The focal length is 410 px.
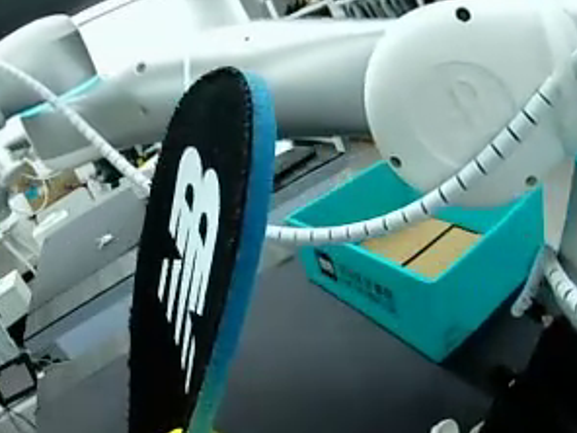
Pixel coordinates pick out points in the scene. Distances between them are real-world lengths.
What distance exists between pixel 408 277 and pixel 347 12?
3840mm

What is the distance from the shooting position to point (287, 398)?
557 mm

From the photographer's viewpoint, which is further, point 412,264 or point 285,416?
point 412,264

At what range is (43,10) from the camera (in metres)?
3.65

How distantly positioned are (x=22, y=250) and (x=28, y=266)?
0.19 metres

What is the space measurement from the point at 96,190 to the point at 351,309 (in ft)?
13.23

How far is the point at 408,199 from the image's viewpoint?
90.4 cm

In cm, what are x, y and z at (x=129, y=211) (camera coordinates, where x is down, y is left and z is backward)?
(-3.6, 76.4, -188.8)

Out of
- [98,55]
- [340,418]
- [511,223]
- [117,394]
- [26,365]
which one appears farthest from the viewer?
[98,55]

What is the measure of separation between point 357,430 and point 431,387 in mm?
115

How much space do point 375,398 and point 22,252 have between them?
4214 mm

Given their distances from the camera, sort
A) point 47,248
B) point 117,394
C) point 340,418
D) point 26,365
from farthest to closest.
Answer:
point 47,248 → point 26,365 → point 117,394 → point 340,418

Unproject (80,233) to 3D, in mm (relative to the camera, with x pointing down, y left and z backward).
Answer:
(65, 1068, -1935)

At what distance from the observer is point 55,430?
0.62 m

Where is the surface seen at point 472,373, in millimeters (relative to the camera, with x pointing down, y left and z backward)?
(194, -257, -484)

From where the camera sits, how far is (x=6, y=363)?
1562 mm

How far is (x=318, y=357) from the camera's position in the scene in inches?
24.27

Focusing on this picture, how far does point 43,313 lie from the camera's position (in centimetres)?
118.2

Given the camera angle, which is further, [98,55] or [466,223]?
[98,55]

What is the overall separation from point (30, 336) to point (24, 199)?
337.9 centimetres

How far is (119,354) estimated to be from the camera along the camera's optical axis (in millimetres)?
803

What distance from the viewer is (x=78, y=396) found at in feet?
2.31

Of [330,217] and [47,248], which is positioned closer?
[330,217]
